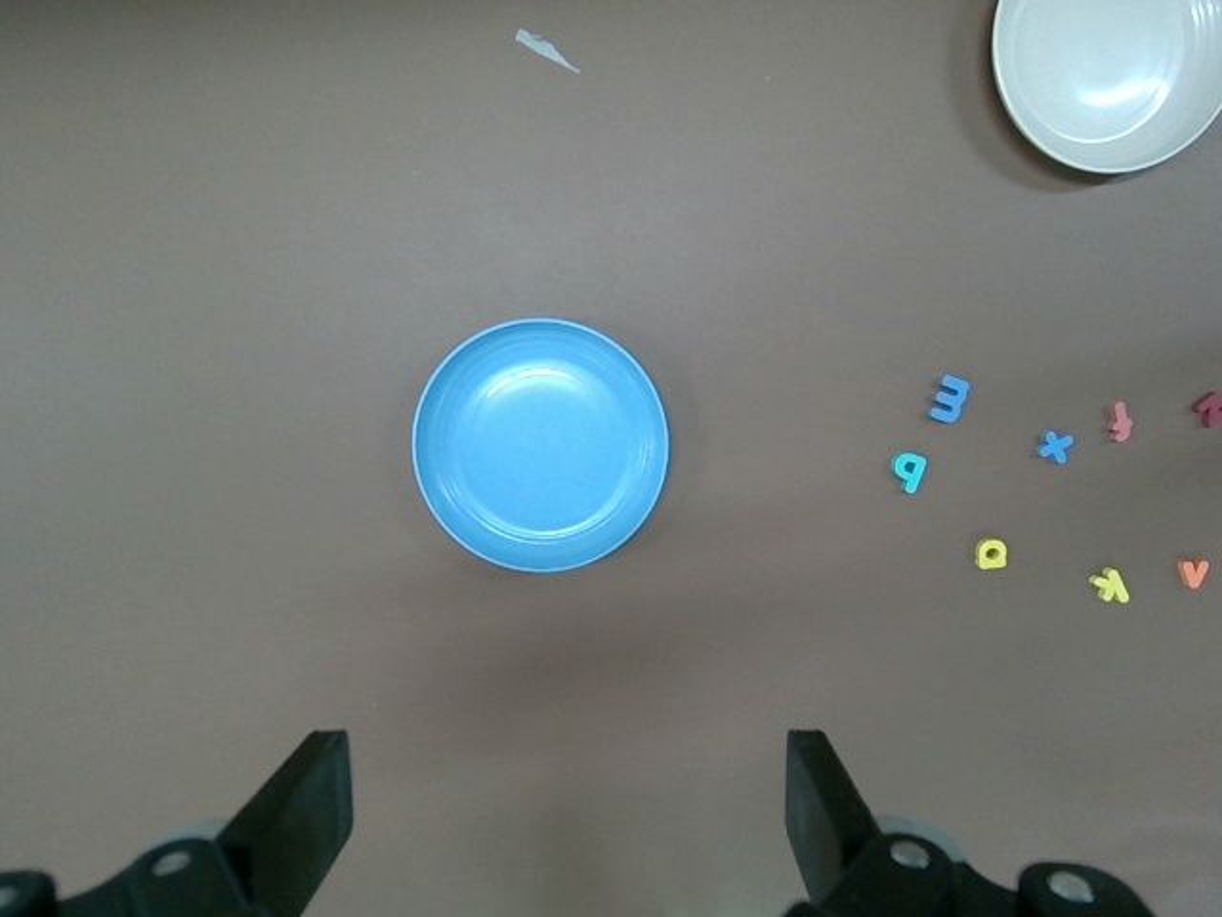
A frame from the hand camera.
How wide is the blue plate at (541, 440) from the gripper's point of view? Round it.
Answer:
8 in
